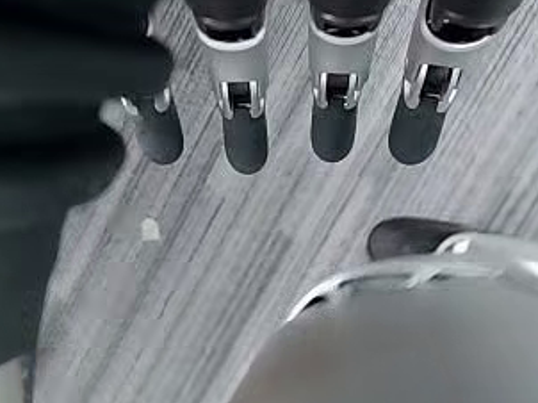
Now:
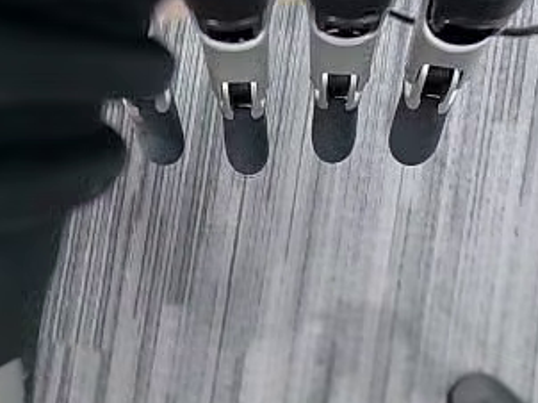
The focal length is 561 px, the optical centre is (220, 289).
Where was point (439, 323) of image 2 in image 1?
[408, 176]
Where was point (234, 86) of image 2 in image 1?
on the gripper
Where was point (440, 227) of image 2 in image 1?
hidden
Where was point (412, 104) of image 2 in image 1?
on the gripper
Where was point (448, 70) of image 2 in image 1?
on the gripper
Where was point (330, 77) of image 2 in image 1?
on the gripper
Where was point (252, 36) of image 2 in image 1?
on the gripper
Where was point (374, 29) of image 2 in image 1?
on the gripper
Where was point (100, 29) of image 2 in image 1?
on the gripper
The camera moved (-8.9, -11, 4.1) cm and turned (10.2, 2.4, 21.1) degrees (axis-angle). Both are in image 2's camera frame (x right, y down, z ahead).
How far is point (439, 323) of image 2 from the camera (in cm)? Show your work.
Match in image 1: (408, 176)
Lens distortion: small
Without the rotation = (408, 176) rotated by (-10.2, -2.4, -21.1) degrees = (345, 223)
Shift in y = 223 - 323 = -100 px
Pixels from centre = 223 - 289 = -66 px
Depth = (focal length * move down - pixels from centre * move ahead) / shift = (561 * (-11) - (-66) * 4.1) / (-100) = (-6171 - (-270.6)) / (-100) = -5900.4 / (-100) = 59.0 cm
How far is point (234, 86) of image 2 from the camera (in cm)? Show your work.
Match in image 1: it moves with the camera, so can't triangulate
Estimated depth ≈ 16.3 cm
